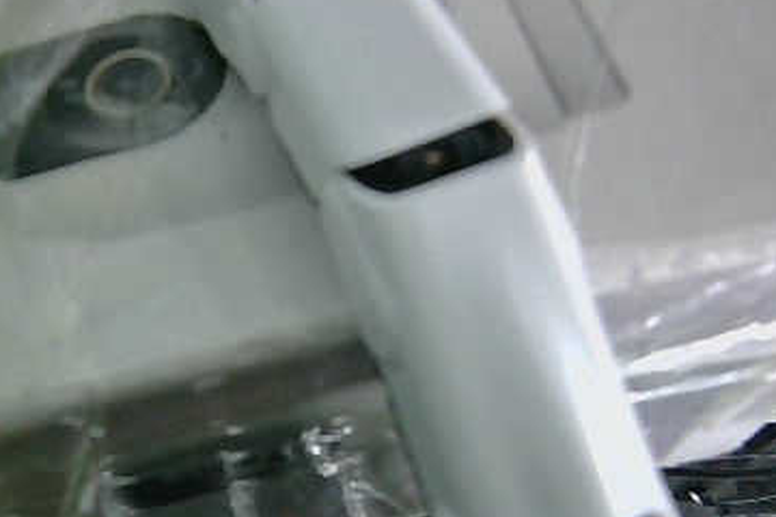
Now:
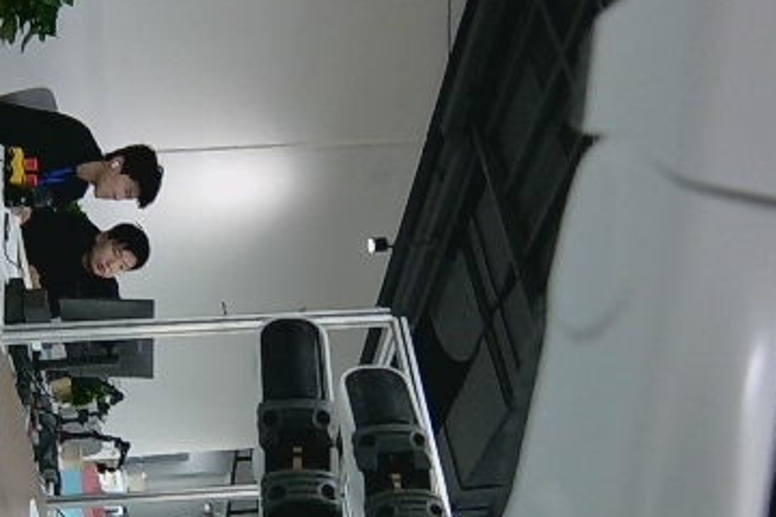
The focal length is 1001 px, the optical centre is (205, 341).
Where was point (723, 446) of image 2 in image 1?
moved
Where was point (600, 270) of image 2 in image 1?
moved
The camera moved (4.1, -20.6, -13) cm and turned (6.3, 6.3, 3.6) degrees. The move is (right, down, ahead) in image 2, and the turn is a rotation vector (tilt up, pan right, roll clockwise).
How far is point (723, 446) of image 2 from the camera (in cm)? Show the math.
In image 1: it moved, so can't triangulate
Depth ≈ 11.7 cm
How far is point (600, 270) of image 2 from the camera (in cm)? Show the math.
In image 1: it moved, so can't triangulate
Depth ≈ 12.8 cm
